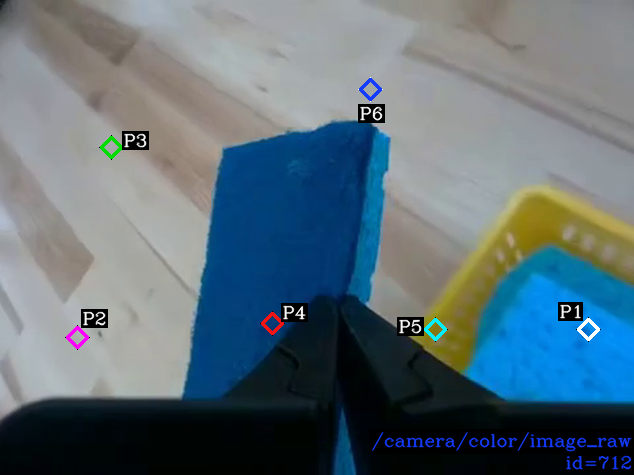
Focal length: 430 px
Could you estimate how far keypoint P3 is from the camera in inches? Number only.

14.0

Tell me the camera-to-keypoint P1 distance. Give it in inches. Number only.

5.7

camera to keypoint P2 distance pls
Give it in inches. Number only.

12.5

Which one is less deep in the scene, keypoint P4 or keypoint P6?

keypoint P4

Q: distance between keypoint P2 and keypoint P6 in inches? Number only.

11.0

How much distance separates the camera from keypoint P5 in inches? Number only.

6.6

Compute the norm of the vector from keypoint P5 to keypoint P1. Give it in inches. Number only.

2.0

